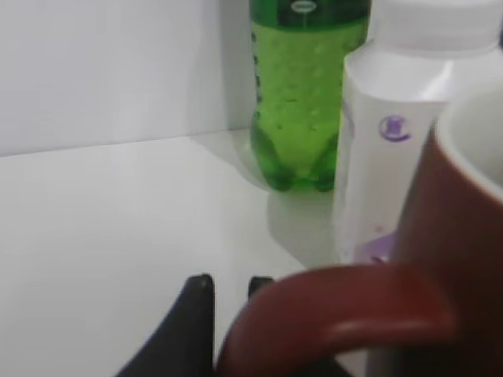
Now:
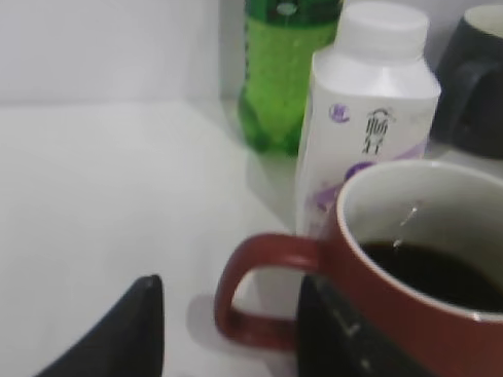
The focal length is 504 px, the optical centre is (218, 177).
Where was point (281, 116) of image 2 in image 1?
[305, 143]
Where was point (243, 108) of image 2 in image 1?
[257, 138]
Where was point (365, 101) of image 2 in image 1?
[428, 109]
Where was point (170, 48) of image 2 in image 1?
[165, 75]
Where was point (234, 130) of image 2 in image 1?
[248, 166]
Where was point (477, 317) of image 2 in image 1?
out of view
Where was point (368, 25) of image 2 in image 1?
[425, 4]
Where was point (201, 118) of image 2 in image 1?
[207, 154]
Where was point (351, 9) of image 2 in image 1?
out of view
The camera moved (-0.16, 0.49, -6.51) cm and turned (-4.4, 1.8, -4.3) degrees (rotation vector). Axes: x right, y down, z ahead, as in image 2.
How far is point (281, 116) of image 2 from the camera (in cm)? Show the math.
Same point in image 1: (305, 143)
Lens distortion: small
With the camera's turn undone = (305, 143) rotated by (4.4, -1.8, 4.3) degrees = (293, 110)
Disparity in x = 293 - 281 = 12 px
Pixels from centre = 293 - 218 = 75 px
Depth = (focal length * move right - pixels from centre * move ahead) / disparity = (504 * (-0.16) - 75 * (-6.51)) / 12 = (-80.64 - (-488.25)) / 12 = 407.61 / 12 = 34.0 cm
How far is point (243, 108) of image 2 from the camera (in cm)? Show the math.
Same point in image 1: (257, 138)
Lens distortion: small
With the camera's turn undone = (257, 138) rotated by (4.4, -1.8, 4.3) degrees = (246, 101)
Disparity in y = 101 - 108 = -7 px, too small to triangulate
Depth ~ 34.7 cm
